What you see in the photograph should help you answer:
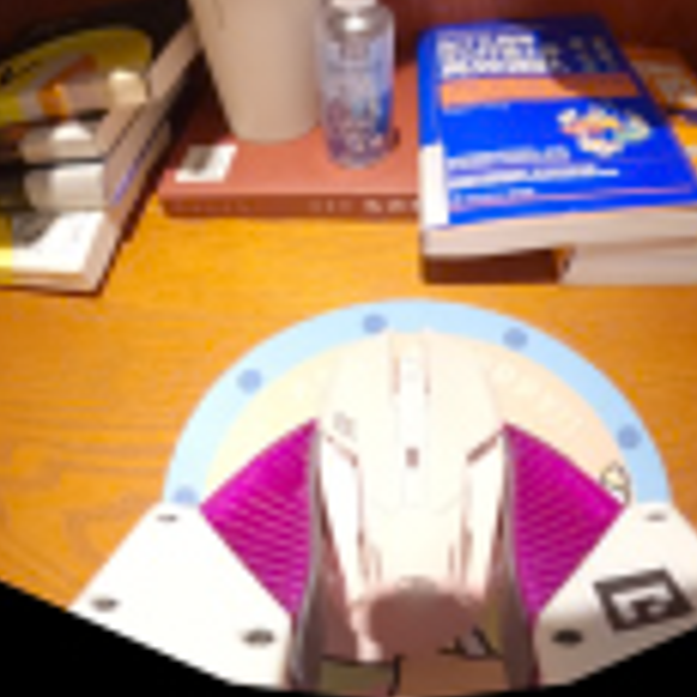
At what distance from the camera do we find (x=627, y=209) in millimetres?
217

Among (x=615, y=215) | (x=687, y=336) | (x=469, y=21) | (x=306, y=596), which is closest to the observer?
(x=306, y=596)

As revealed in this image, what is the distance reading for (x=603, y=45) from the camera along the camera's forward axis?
291 millimetres

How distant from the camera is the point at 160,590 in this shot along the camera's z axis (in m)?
0.085

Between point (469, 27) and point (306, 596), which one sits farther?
point (469, 27)

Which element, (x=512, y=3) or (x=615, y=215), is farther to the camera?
(x=512, y=3)

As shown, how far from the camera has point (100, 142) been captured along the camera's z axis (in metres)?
0.261

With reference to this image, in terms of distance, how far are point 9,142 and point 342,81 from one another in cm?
21.6

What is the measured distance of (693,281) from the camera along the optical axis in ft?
0.835

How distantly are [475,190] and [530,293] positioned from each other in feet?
0.209

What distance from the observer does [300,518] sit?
4.41 inches

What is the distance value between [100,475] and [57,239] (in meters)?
0.142

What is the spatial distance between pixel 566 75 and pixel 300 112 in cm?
17.0

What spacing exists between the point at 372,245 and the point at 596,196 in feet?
0.411

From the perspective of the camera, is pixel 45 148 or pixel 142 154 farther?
pixel 142 154

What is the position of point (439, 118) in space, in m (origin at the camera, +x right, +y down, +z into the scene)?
(0.051, -0.128, 0.275)

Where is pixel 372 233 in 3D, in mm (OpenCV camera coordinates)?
(14, -65, 298)

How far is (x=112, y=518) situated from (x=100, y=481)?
2.0 centimetres

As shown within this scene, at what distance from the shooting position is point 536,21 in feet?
1.044

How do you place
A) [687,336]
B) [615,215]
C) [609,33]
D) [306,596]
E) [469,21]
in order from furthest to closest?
1. [469,21]
2. [609,33]
3. [687,336]
4. [615,215]
5. [306,596]

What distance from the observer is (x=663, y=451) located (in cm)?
21.3

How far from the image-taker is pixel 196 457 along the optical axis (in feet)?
0.768

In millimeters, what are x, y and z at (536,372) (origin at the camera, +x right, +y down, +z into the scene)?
(87, 14, 241)
